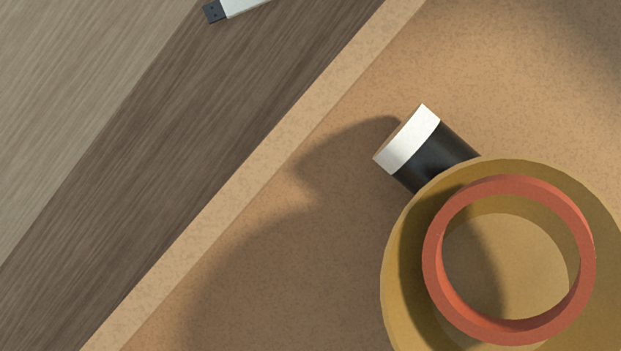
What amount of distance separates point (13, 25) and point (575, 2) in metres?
1.135

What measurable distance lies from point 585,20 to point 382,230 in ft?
0.613

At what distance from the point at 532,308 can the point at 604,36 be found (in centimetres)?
18.4

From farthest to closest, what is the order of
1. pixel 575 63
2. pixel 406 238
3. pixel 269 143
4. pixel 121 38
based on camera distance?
pixel 121 38
pixel 575 63
pixel 406 238
pixel 269 143

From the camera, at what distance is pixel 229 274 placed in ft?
1.854

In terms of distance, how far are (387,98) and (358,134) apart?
0.099 ft

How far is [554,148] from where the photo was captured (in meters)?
0.562

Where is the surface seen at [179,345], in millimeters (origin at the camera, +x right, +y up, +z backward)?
(-85, -111, -567)

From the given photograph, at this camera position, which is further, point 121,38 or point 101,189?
point 121,38

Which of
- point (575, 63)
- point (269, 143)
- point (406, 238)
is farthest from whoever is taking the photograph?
point (575, 63)

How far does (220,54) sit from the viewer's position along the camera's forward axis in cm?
56.3

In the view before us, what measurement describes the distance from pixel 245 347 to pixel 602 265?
228 mm

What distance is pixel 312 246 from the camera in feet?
1.852

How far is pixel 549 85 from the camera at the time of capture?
0.560 metres

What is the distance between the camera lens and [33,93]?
1469 mm

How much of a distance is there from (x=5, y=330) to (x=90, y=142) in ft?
3.057

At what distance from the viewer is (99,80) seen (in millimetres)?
1468

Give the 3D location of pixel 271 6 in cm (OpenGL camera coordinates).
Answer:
(-2.5, 10.9, -56.2)

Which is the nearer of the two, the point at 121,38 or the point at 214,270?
the point at 214,270

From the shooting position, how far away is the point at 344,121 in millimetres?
561

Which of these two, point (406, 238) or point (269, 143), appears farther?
point (406, 238)

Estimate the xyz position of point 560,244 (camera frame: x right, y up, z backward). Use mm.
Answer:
(148, -41, -516)

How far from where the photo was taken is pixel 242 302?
56.6cm
